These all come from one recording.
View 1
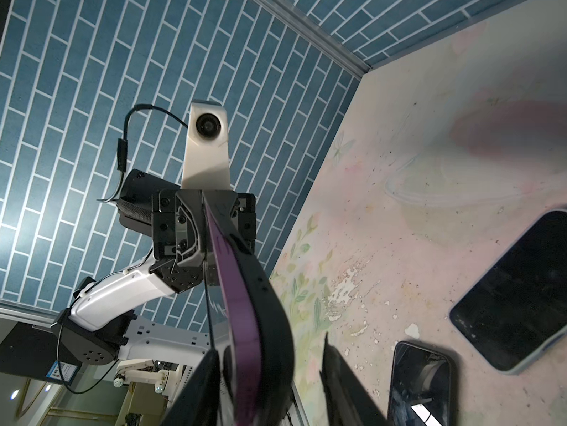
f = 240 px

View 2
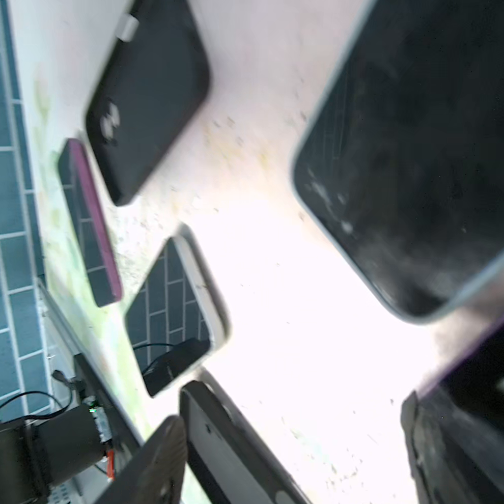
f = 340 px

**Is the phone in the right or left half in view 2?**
left

